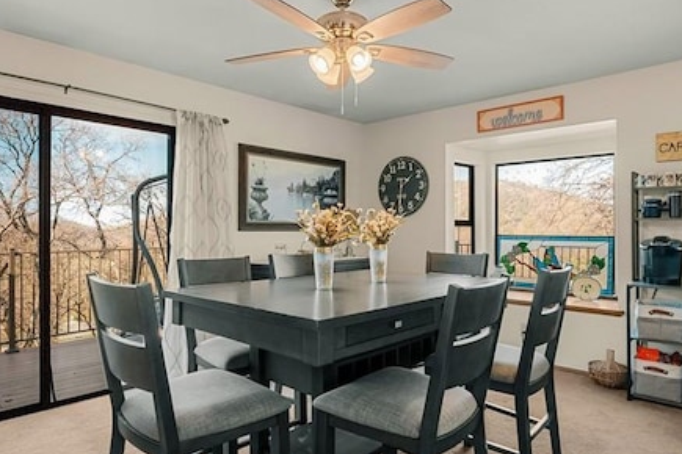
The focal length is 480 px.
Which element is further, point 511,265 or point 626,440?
point 511,265

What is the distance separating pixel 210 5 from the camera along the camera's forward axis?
103 inches

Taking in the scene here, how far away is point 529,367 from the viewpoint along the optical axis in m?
1.98

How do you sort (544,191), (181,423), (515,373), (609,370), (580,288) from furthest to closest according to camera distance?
1. (544,191)
2. (580,288)
3. (609,370)
4. (515,373)
5. (181,423)

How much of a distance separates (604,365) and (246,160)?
3350mm

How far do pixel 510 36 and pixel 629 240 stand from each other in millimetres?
1875

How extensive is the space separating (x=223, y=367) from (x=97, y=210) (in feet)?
9.16

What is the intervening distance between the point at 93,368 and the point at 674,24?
4941 millimetres

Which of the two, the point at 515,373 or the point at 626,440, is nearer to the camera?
the point at 515,373

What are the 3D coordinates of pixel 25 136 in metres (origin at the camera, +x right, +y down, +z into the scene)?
(-2.45, -0.70, 3.72)

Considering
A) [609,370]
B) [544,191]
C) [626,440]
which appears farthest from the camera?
[544,191]

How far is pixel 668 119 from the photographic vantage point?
3553 millimetres

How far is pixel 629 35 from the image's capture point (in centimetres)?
303

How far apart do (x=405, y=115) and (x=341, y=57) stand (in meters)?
2.82

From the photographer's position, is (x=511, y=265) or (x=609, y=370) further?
(x=511, y=265)

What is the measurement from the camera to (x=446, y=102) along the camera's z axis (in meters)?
4.57

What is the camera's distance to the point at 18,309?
174 inches

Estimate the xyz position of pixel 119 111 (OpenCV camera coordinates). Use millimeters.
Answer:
(-1626, -845, 3532)

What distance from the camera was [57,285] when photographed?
15.1 feet

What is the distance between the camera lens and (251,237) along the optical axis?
14.4 feet

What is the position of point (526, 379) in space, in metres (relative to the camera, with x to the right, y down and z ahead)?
(0.77, 0.64, 1.99)

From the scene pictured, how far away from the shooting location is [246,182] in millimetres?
4310

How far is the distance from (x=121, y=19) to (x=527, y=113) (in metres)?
3.23
